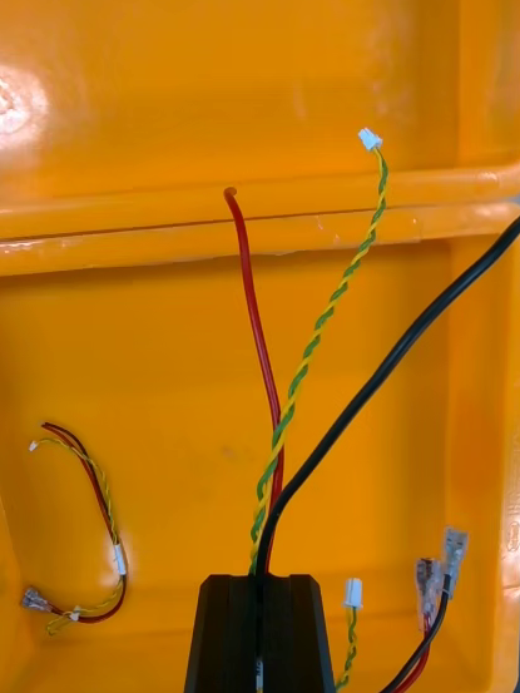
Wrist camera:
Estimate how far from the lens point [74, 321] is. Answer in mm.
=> Around 300 mm.
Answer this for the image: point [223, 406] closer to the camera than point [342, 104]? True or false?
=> False.
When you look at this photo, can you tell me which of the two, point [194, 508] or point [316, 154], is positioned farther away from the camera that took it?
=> Point [194, 508].
